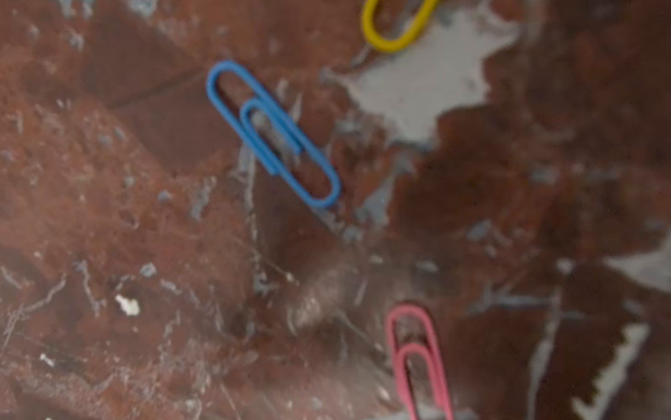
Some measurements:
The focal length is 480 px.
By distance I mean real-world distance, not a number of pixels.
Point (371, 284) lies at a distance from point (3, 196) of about 4 inches.
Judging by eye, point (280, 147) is 3 inches from the camera.
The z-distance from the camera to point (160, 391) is 4 inches.
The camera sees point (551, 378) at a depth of 3 inches.
